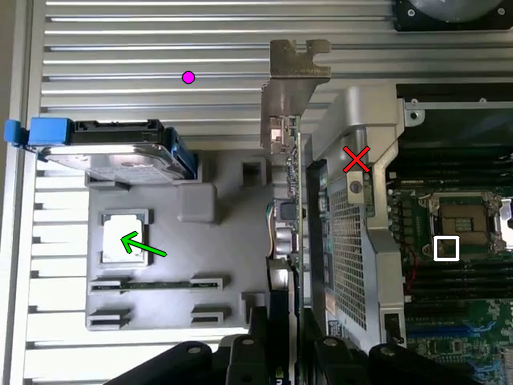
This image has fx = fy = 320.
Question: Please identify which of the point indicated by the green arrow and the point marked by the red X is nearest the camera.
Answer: The point marked by the red X.

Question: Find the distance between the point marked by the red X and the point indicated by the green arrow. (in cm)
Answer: 26.6 cm.

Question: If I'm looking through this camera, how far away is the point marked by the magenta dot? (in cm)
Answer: 40.2 cm.

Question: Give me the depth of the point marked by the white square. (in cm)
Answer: 35.9 cm.

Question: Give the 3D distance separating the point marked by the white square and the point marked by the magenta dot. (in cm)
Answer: 37.3 cm.

